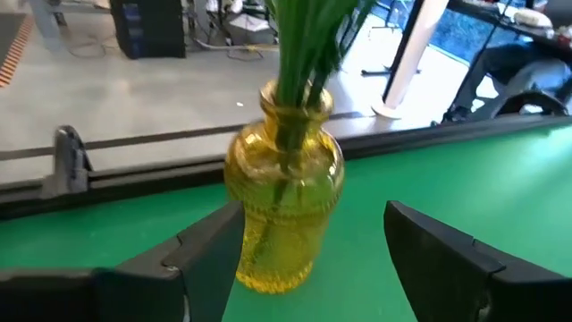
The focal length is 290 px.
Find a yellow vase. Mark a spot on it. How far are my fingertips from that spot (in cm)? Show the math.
Where the fingertips would meet: at (315, 214), depth ≈ 11.0 cm
Yellow vase: at (284, 159), depth ≈ 13.9 cm
Ahead = object depth − fingertip depth = 13.9 − 11.0 = 2.9 cm
Right of the fingertips ≈ -1.2 cm
Down from the fingertips ≈ -2.1 cm
Total distance = √(ahead² + right² + down²) = √(2.9² + (-1.2)² + (-2.1)²) = 3.8 cm
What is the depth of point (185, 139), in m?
1.614
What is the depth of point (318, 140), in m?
0.145
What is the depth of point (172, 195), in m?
0.245
